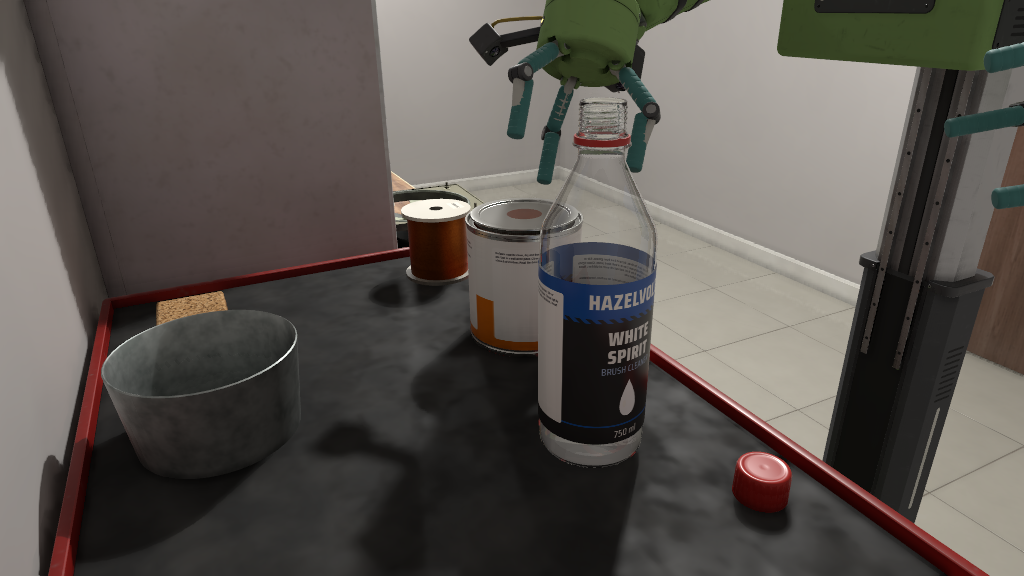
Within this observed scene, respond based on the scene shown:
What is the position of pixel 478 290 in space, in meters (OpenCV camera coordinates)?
(-0.030, 0.002, 0.594)

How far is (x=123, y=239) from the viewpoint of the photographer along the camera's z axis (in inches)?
30.74

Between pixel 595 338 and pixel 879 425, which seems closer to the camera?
pixel 595 338

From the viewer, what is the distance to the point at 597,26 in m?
0.522

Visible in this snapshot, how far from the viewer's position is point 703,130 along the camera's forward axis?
3561 millimetres

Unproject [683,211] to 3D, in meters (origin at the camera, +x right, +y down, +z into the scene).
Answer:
(1.005, -0.448, 3.836)

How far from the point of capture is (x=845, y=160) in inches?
111.04

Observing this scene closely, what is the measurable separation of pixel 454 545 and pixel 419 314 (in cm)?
32.4

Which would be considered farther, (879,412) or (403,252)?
(879,412)

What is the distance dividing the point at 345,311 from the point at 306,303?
0.052 m

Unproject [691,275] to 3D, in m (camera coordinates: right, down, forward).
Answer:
(0.892, -0.062, 3.253)

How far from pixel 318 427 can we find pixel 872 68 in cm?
284.2

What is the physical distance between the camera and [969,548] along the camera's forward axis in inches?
63.92

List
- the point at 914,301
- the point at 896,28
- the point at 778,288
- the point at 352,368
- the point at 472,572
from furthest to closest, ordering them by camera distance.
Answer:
1. the point at 778,288
2. the point at 914,301
3. the point at 896,28
4. the point at 352,368
5. the point at 472,572

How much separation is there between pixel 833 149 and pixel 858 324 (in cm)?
208.2

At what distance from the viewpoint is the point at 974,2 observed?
0.668 metres

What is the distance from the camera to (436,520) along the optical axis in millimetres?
411

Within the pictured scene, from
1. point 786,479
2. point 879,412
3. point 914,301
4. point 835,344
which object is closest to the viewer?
point 786,479

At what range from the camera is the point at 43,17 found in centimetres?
67.5

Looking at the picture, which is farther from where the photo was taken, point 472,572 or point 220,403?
point 220,403

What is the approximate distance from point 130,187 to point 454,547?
61.9cm

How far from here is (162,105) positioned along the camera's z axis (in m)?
0.750

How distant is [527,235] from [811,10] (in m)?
0.561
